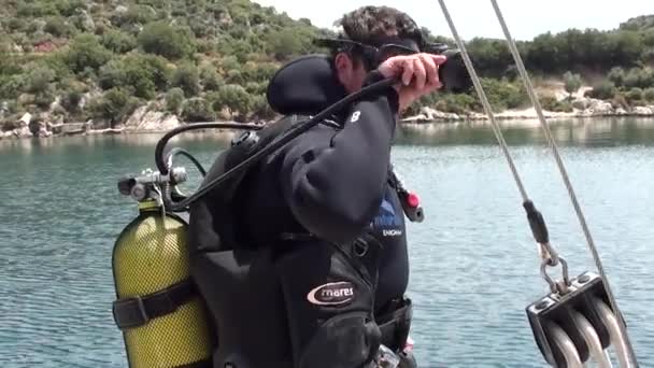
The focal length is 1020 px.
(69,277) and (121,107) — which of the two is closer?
(69,277)

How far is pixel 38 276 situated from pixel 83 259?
4.94ft

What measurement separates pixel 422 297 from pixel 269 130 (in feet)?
40.2

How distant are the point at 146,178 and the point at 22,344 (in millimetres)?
10993

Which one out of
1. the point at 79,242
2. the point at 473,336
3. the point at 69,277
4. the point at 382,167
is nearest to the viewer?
the point at 382,167

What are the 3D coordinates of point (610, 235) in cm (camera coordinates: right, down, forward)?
(531, 96, 1919)

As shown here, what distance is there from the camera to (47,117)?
7325cm

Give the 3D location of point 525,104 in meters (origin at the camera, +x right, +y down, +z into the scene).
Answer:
(15.45, -6.16, 79.69)

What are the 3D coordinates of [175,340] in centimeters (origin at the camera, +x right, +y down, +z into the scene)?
(-36, 38, 246)

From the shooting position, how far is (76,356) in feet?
40.1

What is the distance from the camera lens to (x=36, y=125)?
238 feet

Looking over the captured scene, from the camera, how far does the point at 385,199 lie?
8.21 ft

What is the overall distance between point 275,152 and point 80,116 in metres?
74.9

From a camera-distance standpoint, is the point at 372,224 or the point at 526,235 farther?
the point at 526,235

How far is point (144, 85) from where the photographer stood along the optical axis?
77000 mm

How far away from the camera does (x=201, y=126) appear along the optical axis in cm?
262

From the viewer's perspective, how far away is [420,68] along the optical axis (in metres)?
2.33

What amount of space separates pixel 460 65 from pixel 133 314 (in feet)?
3.20

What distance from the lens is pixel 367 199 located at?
7.23ft

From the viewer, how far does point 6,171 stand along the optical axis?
41.0m

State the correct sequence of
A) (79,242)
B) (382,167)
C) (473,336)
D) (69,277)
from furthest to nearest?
1. (79,242)
2. (69,277)
3. (473,336)
4. (382,167)

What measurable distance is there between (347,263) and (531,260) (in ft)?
49.1

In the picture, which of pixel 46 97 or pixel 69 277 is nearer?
pixel 69 277
